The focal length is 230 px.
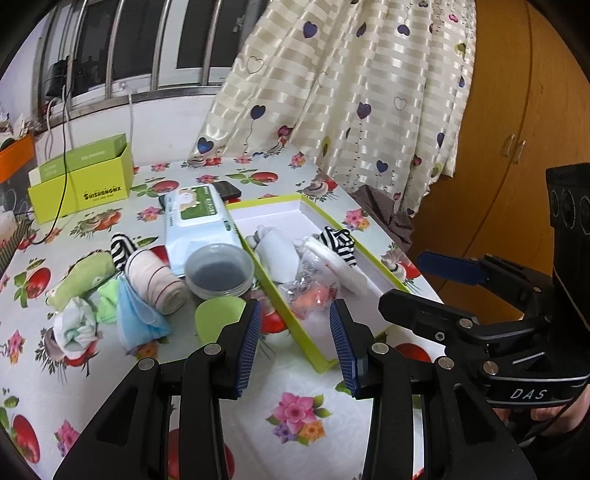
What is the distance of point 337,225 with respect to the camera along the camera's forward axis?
360mm

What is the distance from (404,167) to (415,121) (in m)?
0.195

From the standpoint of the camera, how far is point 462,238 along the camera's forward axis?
2.585 ft

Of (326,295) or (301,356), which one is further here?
(326,295)

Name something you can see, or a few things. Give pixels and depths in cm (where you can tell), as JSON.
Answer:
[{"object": "green plush", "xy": [83, 281]}, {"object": "green lid", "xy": [217, 318], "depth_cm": 16.8}, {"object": "curtain", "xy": [332, 92], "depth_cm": 57.4}, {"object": "phone", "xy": [226, 189], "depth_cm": 44.8}, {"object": "white rolled cloth", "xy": [276, 252], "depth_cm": 26.8}, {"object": "blue cloth", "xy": [136, 318], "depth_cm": 17.5}]

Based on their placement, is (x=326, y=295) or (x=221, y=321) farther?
(x=326, y=295)

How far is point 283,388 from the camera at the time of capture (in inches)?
7.30

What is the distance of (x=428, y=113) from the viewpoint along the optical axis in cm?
63.8

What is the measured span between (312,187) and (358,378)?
47.5 cm

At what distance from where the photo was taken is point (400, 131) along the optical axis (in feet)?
2.216

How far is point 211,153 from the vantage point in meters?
0.573

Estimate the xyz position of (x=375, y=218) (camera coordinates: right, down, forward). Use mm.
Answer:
(262, -93, 685)

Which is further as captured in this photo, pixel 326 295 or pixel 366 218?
pixel 366 218

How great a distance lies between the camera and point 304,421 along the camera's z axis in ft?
0.530

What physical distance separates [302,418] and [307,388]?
31 millimetres

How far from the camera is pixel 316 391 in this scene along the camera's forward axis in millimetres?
187

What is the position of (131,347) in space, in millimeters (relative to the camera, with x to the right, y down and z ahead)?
(-153, 94, 159)

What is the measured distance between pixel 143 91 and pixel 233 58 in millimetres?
283
